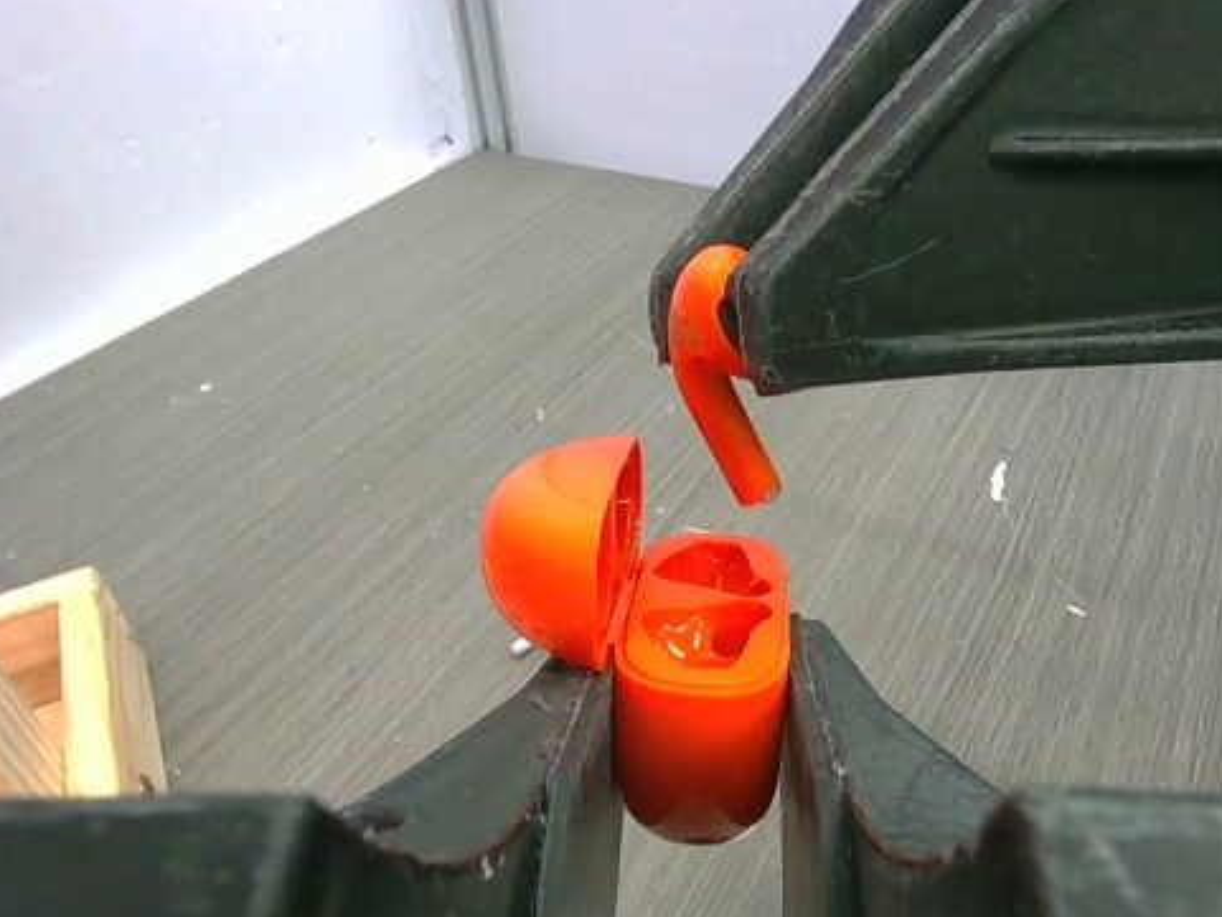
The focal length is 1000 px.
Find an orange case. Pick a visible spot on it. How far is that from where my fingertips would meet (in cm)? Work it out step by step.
Where the fingertips would meet: pixel (694, 636), depth ≈ 14.9 cm
Orange case: pixel (689, 618), depth ≈ 12.3 cm
Ahead = object depth - fingertip depth = 12.3 - 14.9 = -2.6 cm
Right of the fingertips ≈ 0.0 cm
Down from the fingertips ≈ -0.5 cm
Distance = √(ahead² + right² + down²) = √((-2.6)² + 0.0² + (-0.5)²) = 2.6 cm
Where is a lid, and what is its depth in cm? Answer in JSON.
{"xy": [565, 516], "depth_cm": 11.2}
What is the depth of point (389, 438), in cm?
53.8
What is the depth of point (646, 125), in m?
0.85
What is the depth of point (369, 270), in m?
0.70
